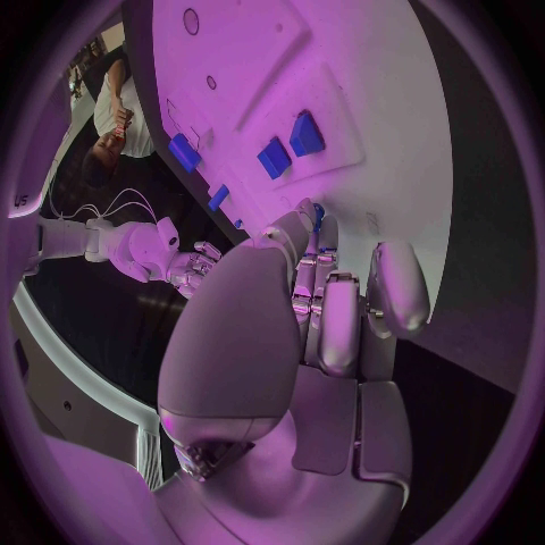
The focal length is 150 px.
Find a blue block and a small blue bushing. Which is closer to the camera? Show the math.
Blue block: pixel (305, 139), depth ≈ 7.6 cm
Small blue bushing: pixel (275, 159), depth ≈ 10.5 cm
Compare the depths: 7.6 < 10.5
Closer: blue block
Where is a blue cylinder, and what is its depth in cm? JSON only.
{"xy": [215, 203], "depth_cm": 21.8}
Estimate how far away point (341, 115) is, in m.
0.064
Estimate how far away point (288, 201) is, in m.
0.166
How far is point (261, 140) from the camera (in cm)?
11.5
